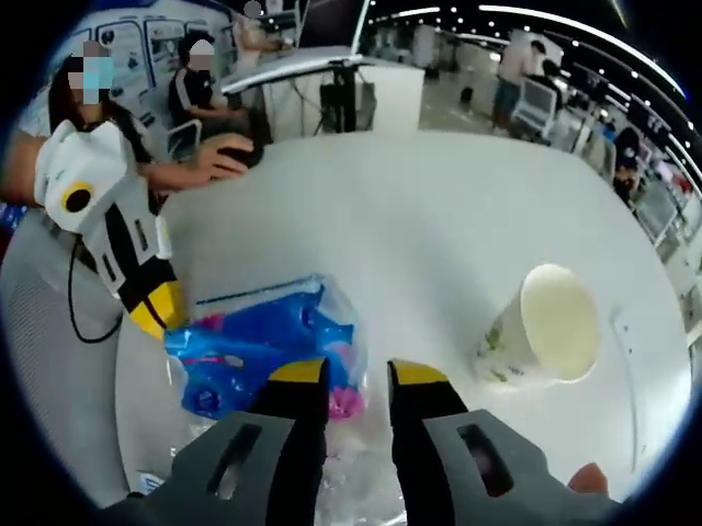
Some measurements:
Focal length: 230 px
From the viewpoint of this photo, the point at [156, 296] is 12 cm away.
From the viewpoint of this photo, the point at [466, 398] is 13 cm away.
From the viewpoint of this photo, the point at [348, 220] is 24 cm away.
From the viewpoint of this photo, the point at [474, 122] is 257 cm away.
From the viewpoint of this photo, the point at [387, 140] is 36 cm away.
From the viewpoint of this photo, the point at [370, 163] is 31 cm away.
